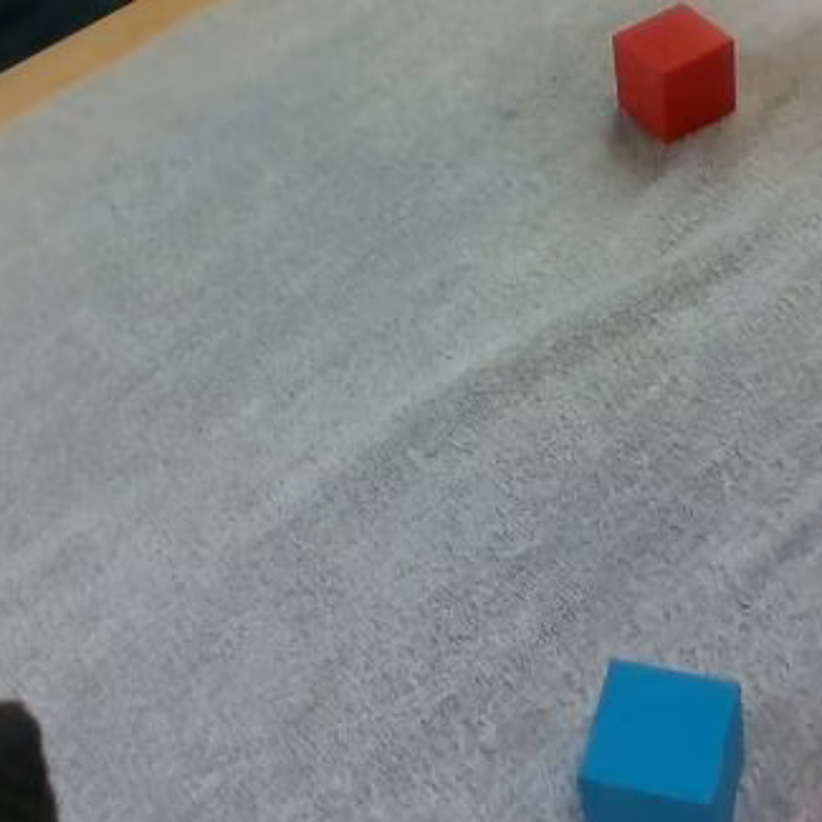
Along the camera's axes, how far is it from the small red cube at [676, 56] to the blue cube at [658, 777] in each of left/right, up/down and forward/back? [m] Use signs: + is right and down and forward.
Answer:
[-0.023, 0.228, -0.215]
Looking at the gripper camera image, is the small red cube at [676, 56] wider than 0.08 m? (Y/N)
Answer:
N
